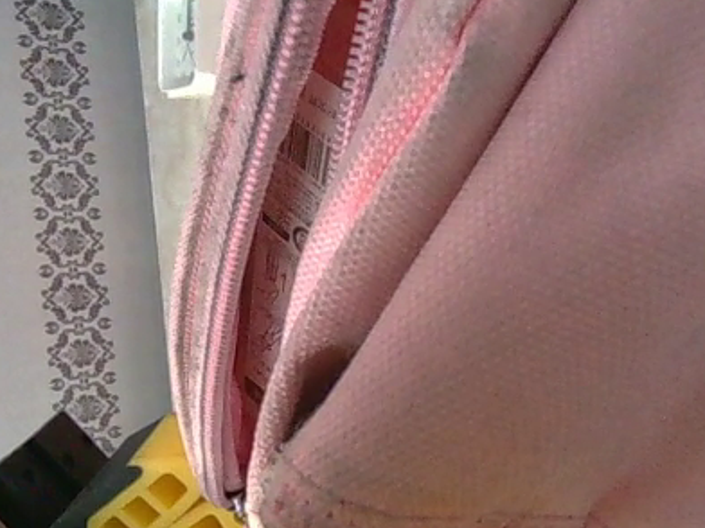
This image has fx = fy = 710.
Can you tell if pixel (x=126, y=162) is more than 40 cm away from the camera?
Yes.
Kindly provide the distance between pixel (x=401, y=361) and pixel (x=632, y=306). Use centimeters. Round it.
~2 cm
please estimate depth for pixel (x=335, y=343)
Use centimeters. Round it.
About 7 cm.
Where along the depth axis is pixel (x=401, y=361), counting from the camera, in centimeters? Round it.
The camera is 7 cm from pixel (x=401, y=361).
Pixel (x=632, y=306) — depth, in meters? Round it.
0.07 m or so.
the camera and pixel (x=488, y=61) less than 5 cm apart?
No.
